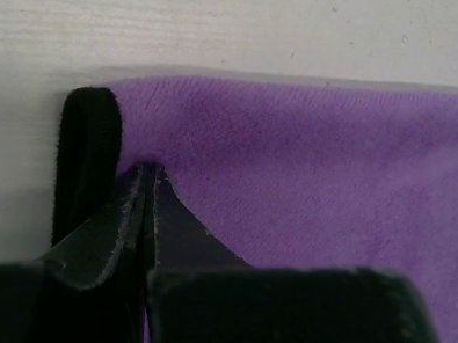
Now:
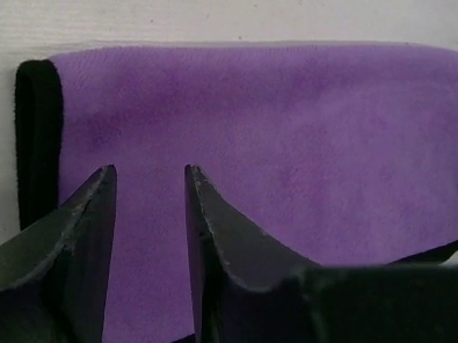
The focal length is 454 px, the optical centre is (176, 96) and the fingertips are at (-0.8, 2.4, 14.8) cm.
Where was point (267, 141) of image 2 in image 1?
[357, 205]
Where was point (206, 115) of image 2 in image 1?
[288, 168]
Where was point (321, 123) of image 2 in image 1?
[423, 187]
